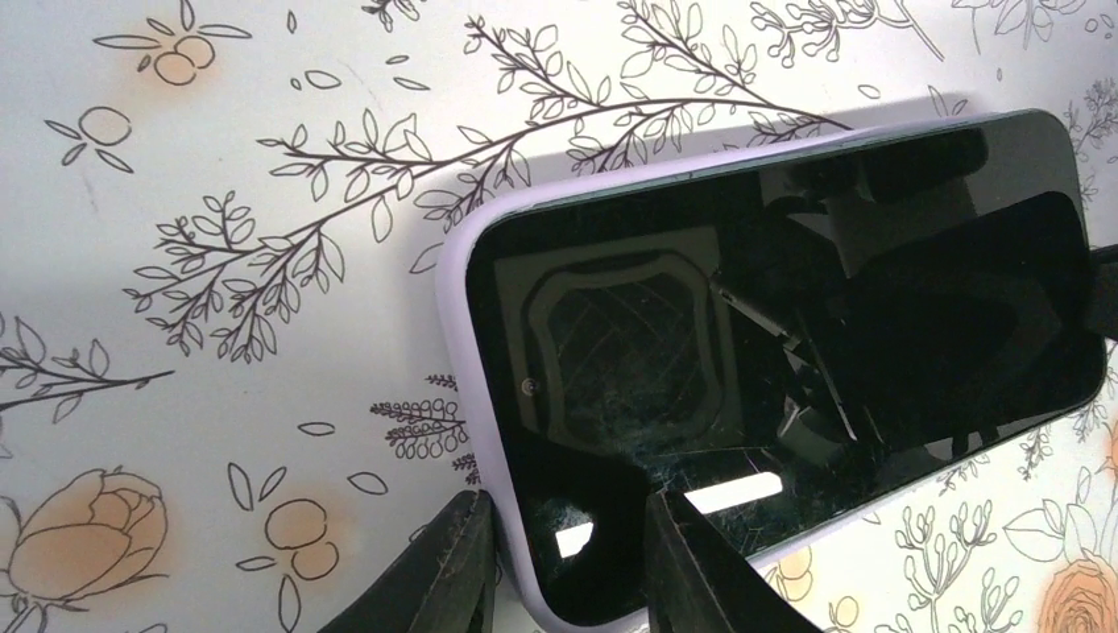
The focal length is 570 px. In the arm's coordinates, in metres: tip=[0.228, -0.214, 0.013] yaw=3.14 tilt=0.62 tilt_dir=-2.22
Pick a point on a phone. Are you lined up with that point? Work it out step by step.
Phone: at (758, 326)
Spot straight below the gripper: (572, 521)
Error right in the picture ≈ 0.038 m
Error up in the picture ≈ 0.033 m
Picture right, in the arm's axes = (cos(yaw), sin(yaw)) = (cos(3.14), sin(3.14)) = (-1.000, 0.002)
Picture up, in the arm's axes = (-sin(yaw), cos(yaw)) = (-0.002, -1.000)
Move = error right · picture right + error up · picture up = 0.038 · (-1.000, 0.002) + 0.033 · (-0.002, -1.000) = (-0.038, -0.033) m
New position = tip + move = (0.228, -0.214) + (-0.038, -0.033) = (0.190, -0.247) m
Length of the move = √((-0.038)² + (-0.033)²) = 0.050 m
Lined up (within 0.02 m)? 0.050 ≥ 0.02, so no
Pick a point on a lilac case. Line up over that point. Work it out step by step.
Lilac case: at (669, 172)
Spot straight below the gripper: (572, 521)
Error right in the picture ≈ 0.020 m
Error up in the picture ≈ 0.061 m
Picture right, in the arm's axes = (cos(yaw), sin(yaw)) = (cos(3.14), sin(3.14)) = (-1.000, 0.002)
Picture up, in the arm's axes = (-sin(yaw), cos(yaw)) = (-0.002, -1.000)
Move = error right · picture right + error up · picture up = 0.020 · (-1.000, 0.002) + 0.061 · (-0.002, -1.000) = (-0.020, -0.061) m
New position = tip + move = (0.228, -0.214) + (-0.020, -0.061) = (0.208, -0.275) m
Length of the move = √((-0.020)² + (-0.061)²) = 0.064 m
Lined up to begin with (within 0.02 m)? 0.064 ≥ 0.02, so no
